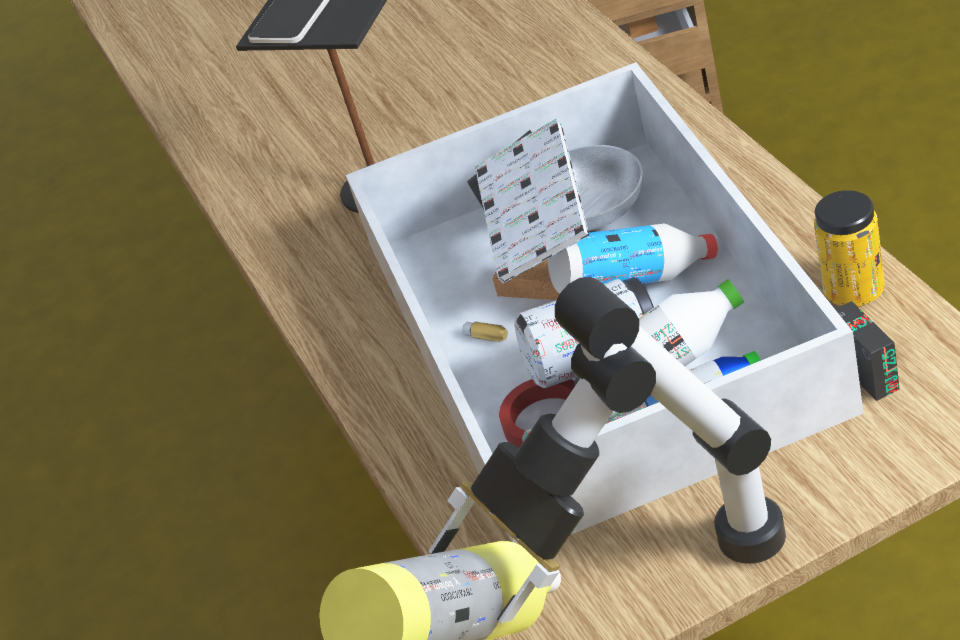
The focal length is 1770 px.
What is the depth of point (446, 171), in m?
2.271
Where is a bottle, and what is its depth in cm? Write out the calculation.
Pixel: (630, 255)
Endpoints: (548, 266), (717, 245)
Span in the image = √((717 − 548)² + (266 − 245)²) = 170 px
True span ≈ 20.9 cm
Distance from the camera = focal length × true span ÷ span in the image = 1770 × 20.9 ÷ 170 = 217.6 cm
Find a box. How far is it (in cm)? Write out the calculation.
Pixel: (872, 353)
Endpoints: (858, 307), (887, 395)
Span in the image = √((887 − 858)² + (395 − 307)²) = 93 px
True span ≈ 9.9 cm
Distance from the camera = focal length × true span ÷ span in the image = 1770 × 9.9 ÷ 93 = 188.4 cm
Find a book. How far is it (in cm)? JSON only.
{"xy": [531, 201], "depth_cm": 208.4}
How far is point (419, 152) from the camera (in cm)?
224.1
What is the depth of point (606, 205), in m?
2.256
